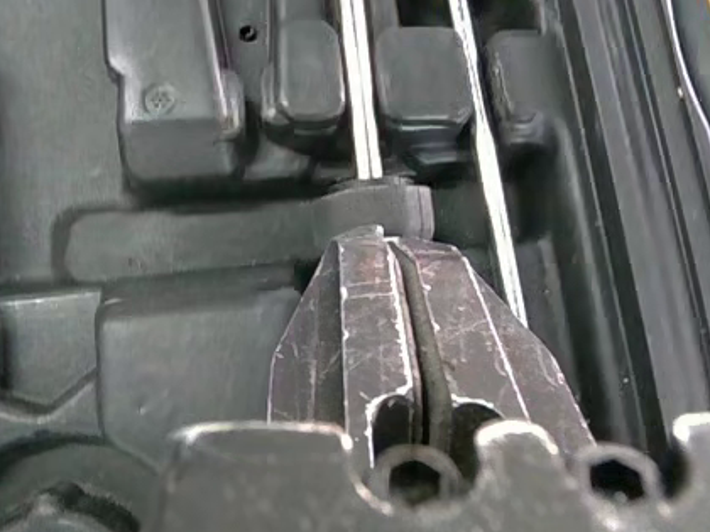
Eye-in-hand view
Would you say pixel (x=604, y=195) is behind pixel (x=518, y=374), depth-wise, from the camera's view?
yes
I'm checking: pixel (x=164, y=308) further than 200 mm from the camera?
no
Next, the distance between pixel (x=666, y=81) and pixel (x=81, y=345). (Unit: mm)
They're about 105 mm apart.
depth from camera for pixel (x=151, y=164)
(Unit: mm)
Approximately 110 mm.
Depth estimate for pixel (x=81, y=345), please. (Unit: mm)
That's 110 mm.
